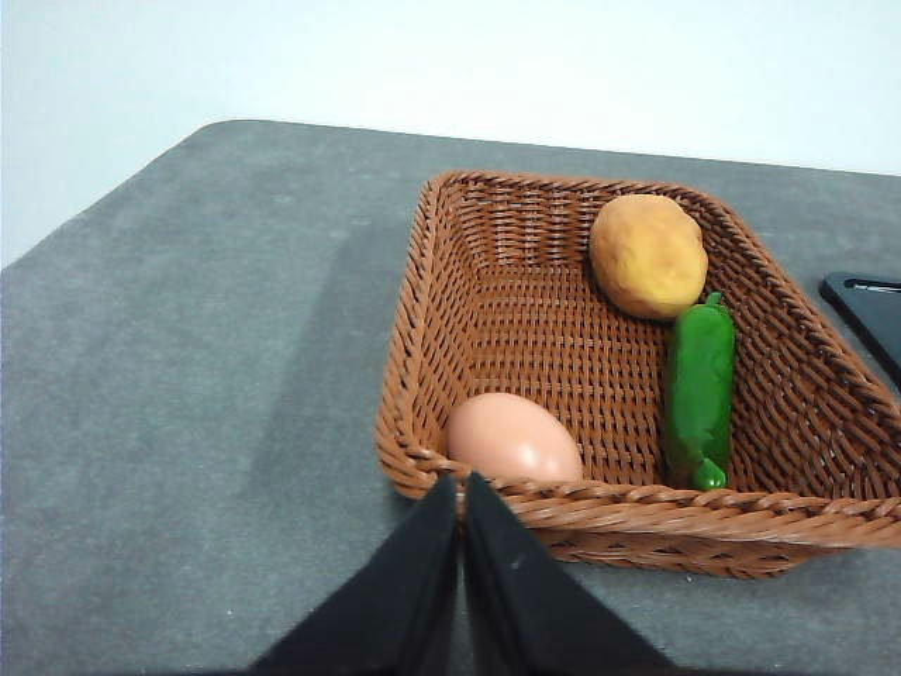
> is the orange-yellow fruit thinner than 10 centimetres across
Yes.
> Report the point-to-point distance between the orange-yellow fruit located at (648, 257) and the green pepper located at (700, 393). Answer in centimeters.
9.5
> Distance of the pale egg from the lens (centimeters)?
23.4
